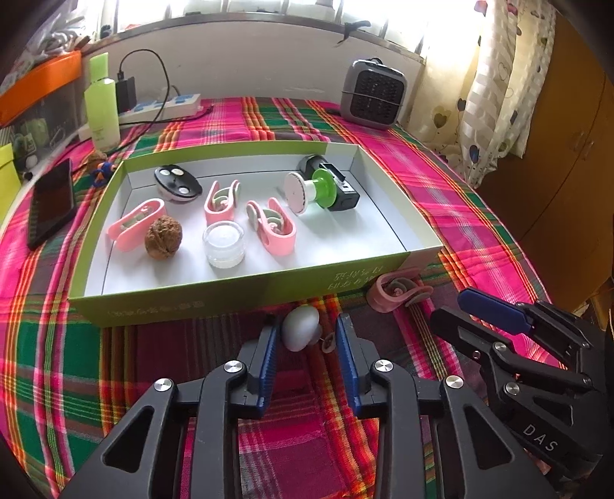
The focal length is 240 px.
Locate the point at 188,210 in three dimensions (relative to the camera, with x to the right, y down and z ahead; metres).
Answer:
(-0.096, -0.041, 0.173)

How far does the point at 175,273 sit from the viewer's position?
0.138 metres

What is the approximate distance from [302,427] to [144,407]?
0.079m

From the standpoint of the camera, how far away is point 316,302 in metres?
0.147

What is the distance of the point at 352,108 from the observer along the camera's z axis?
0.361 metres

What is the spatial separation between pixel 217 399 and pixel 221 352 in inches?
2.34

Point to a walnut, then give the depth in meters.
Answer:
(163, 238), 0.128 meters

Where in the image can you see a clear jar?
(223,246)

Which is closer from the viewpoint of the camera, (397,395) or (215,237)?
(397,395)

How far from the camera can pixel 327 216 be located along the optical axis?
0.647ft

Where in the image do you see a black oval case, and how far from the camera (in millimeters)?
(177, 184), 168 millimeters

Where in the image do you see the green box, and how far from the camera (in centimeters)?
(230, 298), 11.7 centimeters

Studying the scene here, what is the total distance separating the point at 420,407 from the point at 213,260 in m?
0.135

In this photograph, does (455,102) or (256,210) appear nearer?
(256,210)

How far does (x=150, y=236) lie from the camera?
126 mm

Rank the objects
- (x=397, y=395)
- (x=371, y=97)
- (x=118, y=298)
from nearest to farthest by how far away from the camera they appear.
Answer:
(x=397, y=395) < (x=118, y=298) < (x=371, y=97)

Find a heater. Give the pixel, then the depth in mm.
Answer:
[374, 94], 337 mm

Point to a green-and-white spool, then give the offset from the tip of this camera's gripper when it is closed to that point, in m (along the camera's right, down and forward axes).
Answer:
(311, 190), offset (0.004, -0.089, 0.046)

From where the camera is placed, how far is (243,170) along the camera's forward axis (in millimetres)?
212

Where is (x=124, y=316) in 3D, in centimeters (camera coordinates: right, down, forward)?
(-10.1, 3.1, 10.0)

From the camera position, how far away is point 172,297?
100 mm

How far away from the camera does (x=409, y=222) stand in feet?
0.591

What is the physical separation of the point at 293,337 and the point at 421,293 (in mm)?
94
